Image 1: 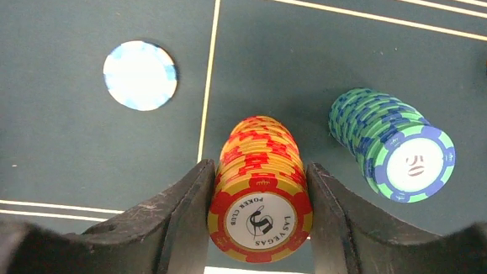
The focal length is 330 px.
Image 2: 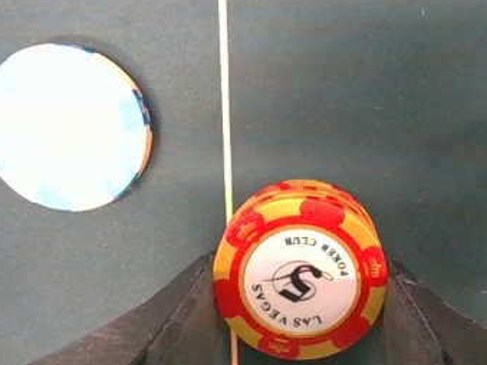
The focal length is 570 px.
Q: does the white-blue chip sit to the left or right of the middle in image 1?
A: Left
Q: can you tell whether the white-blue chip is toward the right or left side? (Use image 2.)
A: Left
